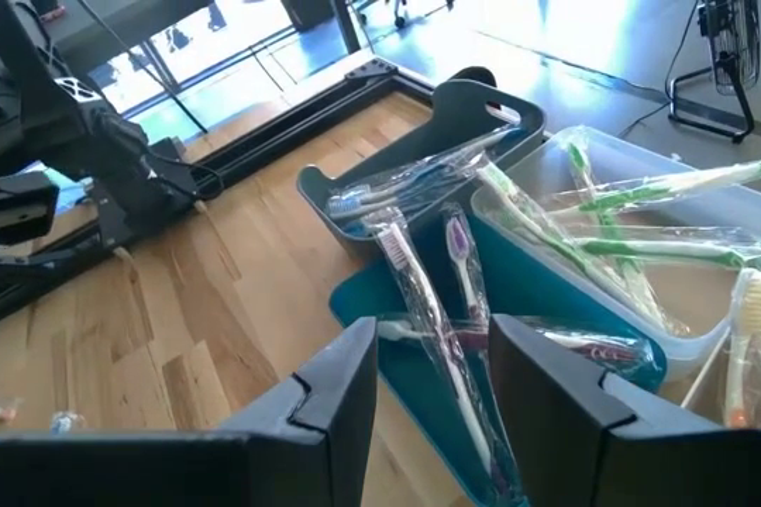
Query: Which way, right or left, should you tell someone standing in front of the camera and facing it to turn so the toothbrush located at x=758, y=302 is straight ahead?
Result: left
Query: Looking at this photo's reflection in a mirror, which side of the picture is the toothbrush located at x=758, y=302 on, left or right?
Result: left
